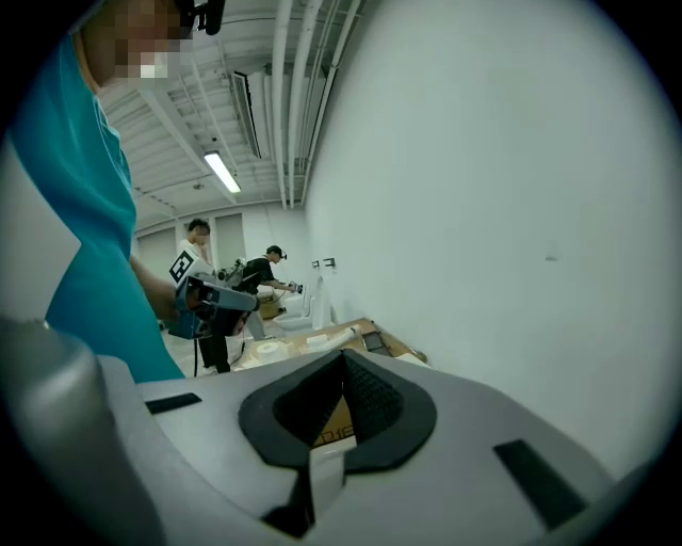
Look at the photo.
> Depth estimate for point column 261, row 239, please. Give it in cm. A rough figure will do.
363 centimetres
> What's the distance from my viewpoint to the strip lamp at column 222, row 171? Give it in cm. A rough figure will do.
183 centimetres
> depth from camera for point column 262, row 182
Give it in cm. A rough figure will do.
304 centimetres
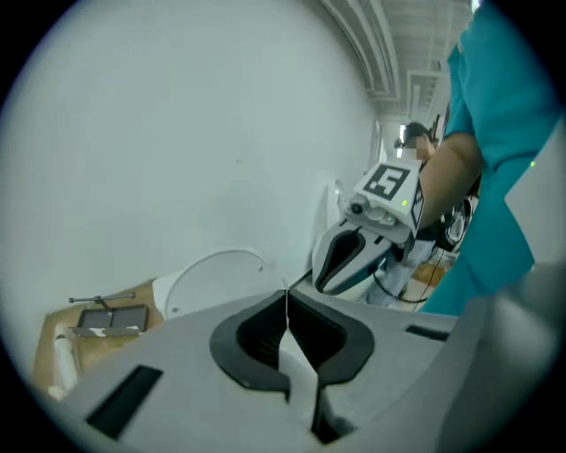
> Depth estimate for point column 237, row 230, please. Give it in cm. A rough figure will do.
59 centimetres
> What's the distance from my viewpoint to the raised lid at column 217, row 279? Give it in cm. A rough figure will do.
33 centimetres
> depth from camera for point column 200, row 191
Give it in cm. A rough figure will do.
42 centimetres
